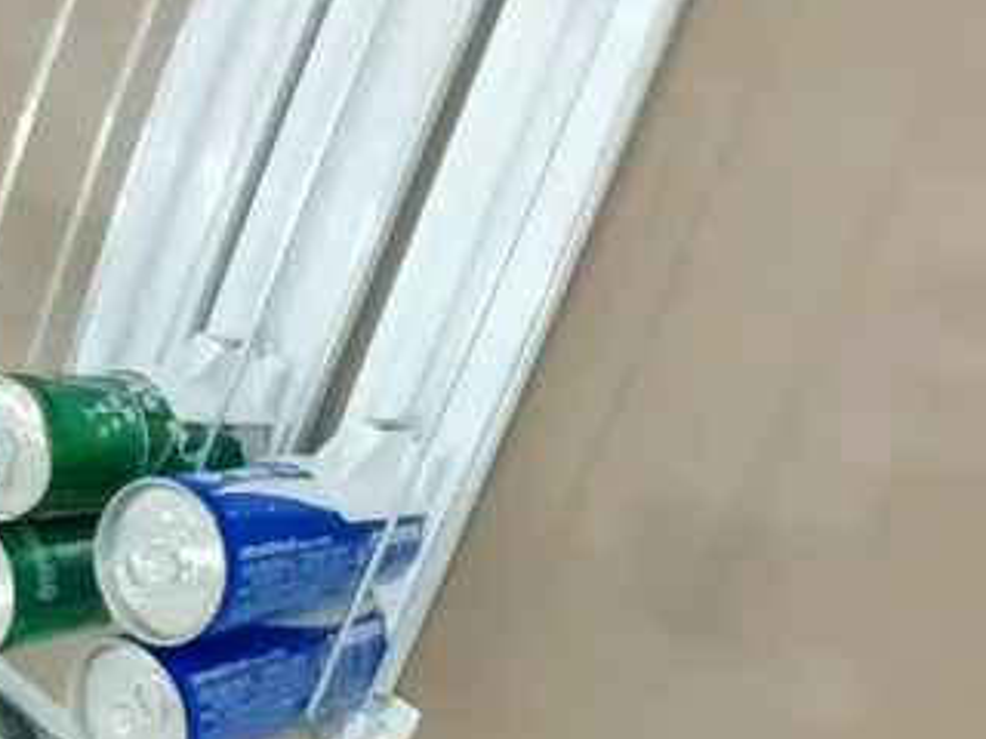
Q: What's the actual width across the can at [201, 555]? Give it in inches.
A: 1.8
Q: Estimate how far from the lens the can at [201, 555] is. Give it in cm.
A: 33.3
